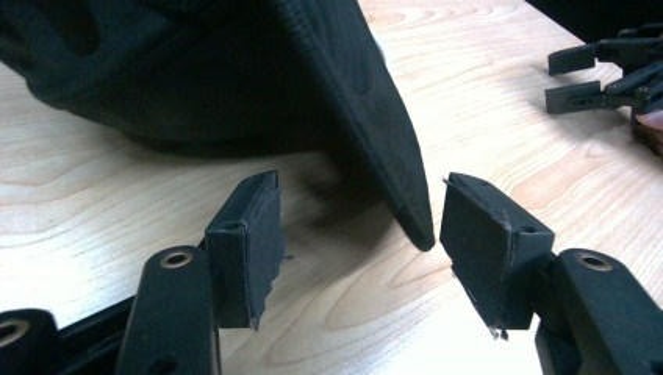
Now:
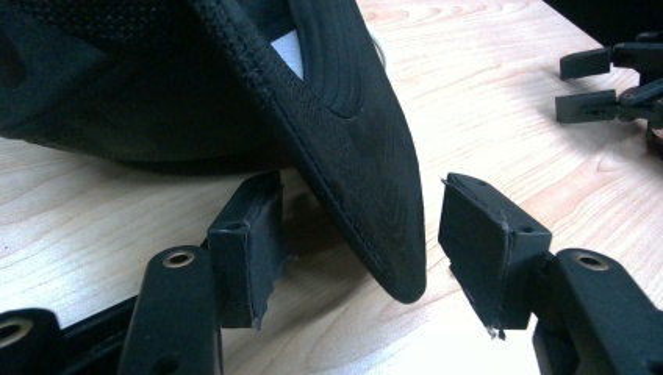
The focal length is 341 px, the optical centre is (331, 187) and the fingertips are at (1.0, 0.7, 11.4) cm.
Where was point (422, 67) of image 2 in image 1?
[420, 64]
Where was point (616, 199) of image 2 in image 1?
[606, 181]
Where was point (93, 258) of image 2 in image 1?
[127, 231]
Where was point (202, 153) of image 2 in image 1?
[228, 132]
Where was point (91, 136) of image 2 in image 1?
[142, 103]
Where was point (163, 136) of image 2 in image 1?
[200, 110]
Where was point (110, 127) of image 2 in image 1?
[160, 94]
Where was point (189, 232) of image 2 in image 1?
[212, 208]
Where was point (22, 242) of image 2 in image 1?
[64, 217]
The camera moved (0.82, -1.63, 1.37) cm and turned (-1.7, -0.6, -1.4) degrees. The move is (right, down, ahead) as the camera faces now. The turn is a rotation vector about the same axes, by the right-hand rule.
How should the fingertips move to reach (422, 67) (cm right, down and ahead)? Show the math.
Match in image 1: (420, 64)
Lens distortion: small
Without the rotation = (420, 64) rotated by (1.7, 0.6, 1.4) degrees = (428, 54)
Shift in y = 54 − 67 = -13 px
Pixels from centre = 54 − 187 = -133 px
Depth = (focal length × move down − pixels from centre × move ahead) / shift = (341 × (-1.63) − (-133) × 1.37) / (-13) = (-555.83 − (-182.21)) / (-13) = -373.62 / (-13) = 28.7 cm
Right of the camera = (x − centre x) × depth / focal length = (422 − 331) × 28.7 / 341 = 7.7 cm
Down from the camera = (y − centre y) × depth / focal length = (67 − 187) × 28.7 / 341 = -10.1 cm
From the fingertips = (right, down, depth) − fingertips = (7.7, -10.1, 28.7) − (1.0, 0.7, 11.4) = (6.7, -10.8, 17.3) cm
If I closed now, would that point be between the fingertips? no
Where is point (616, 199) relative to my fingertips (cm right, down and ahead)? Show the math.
Match in image 1: (606, 181)
Lens distortion: small
Without the rotation = (606, 181) rotated by (1.7, 0.6, 1.4) degrees = (612, 178)
Shift in y = 178 − 199 = -21 px
Pixels from centre = 178 − 187 = -9 px
Depth = (focal length × move down − pixels from centre × move ahead) / shift = (341 × (-1.63) − (-9) × 1.37) / (-21) = (-555.83 − (-12.33)) / (-21) = -543.5 / (-21) = 25.9 cm
Right of the camera ≈ 22.0 cm
Down from the camera ≈ 0.9 cm
From the fingertips = (right, down, depth) − fingertips = (22.0, 0.9, 25.9) − (1.0, 0.7, 11.4) = (21.0, 0.2, 14.5) cm
If I closed now, would that point be between the fingertips? no
